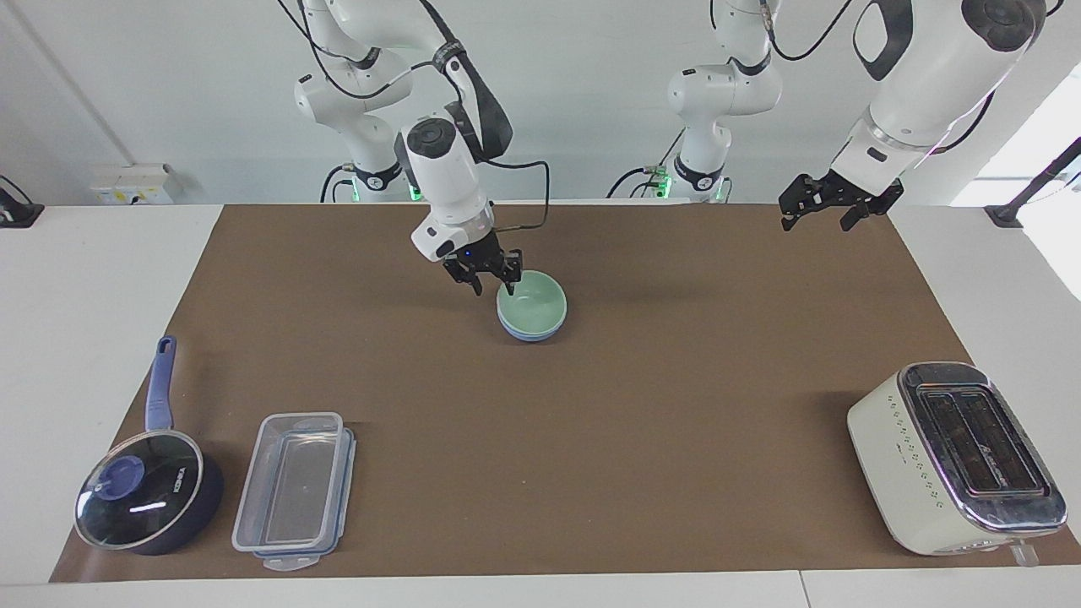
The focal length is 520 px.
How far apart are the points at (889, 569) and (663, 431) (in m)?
0.388
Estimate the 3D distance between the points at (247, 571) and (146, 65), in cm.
156.0
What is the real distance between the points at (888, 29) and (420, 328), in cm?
85.1
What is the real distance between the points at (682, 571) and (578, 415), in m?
0.295
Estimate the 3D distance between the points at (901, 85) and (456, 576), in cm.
84.9
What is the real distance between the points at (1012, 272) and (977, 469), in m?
0.684
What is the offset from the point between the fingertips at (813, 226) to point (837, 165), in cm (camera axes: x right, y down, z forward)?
-7.0, -4.3, -18.5
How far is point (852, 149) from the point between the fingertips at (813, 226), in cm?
20.8
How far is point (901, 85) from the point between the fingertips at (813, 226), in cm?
26.3
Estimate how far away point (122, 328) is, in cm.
101.9
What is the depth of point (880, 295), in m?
1.108
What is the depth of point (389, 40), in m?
0.786
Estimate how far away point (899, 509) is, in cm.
79.3
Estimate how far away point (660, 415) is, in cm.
94.1
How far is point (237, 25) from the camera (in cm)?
148.6
